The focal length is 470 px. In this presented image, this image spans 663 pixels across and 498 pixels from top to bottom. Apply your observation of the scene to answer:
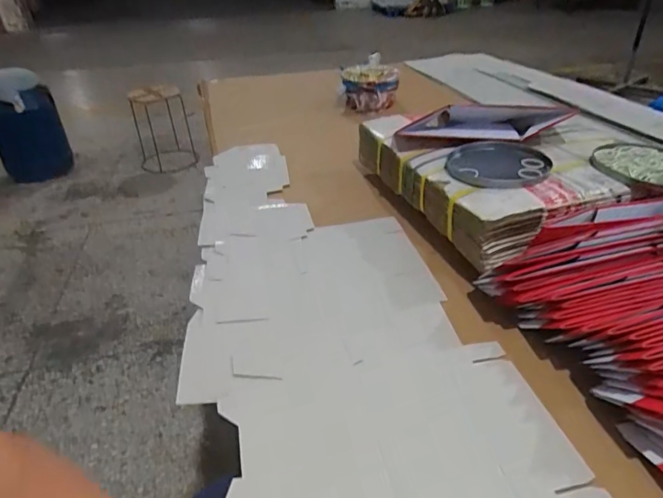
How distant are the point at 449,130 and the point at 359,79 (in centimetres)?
68.7

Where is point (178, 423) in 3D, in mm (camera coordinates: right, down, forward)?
(-462, 524, 1410)

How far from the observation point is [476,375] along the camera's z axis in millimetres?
588

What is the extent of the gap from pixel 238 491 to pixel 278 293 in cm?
30.8

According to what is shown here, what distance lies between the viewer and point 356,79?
1.488m

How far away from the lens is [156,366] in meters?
1.610

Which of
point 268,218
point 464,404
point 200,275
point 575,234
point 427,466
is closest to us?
point 427,466

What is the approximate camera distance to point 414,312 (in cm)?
68.8

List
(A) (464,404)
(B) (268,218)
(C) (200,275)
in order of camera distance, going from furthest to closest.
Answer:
(B) (268,218) > (C) (200,275) > (A) (464,404)

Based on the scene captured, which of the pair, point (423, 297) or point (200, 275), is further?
point (200, 275)

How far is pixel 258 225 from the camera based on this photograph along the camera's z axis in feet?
3.026

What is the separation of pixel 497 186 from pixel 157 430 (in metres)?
1.212

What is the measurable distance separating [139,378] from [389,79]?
1.275m

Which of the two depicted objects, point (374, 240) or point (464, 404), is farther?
point (374, 240)

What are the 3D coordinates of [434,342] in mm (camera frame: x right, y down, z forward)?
(140, 127, 639)

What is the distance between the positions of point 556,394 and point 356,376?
24.2cm

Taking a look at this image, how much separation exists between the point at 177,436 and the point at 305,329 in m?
0.916

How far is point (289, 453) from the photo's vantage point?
1.658 feet

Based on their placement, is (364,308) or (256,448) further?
(364,308)

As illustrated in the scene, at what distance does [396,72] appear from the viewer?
1.486 metres

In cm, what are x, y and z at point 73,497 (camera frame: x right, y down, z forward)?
(-17.5, 16.9, 31.8)

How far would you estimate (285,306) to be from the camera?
698mm

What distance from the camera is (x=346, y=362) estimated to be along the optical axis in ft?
2.000
